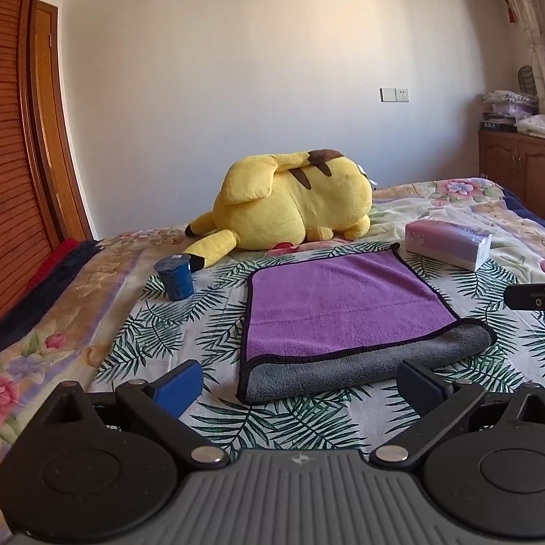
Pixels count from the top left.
The leaf-print cloth @ x=164, y=330 is at a depth of 43.4 cm.
The estimated depth of the yellow plush toy @ x=294, y=201 from the camera is 68.4 cm.
Tip to tip, the blue cup @ x=175, y=278 measures about 7.9 cm.
Relative to the camera, the purple towel @ x=341, y=302 sits at a depth of 44.3 cm.
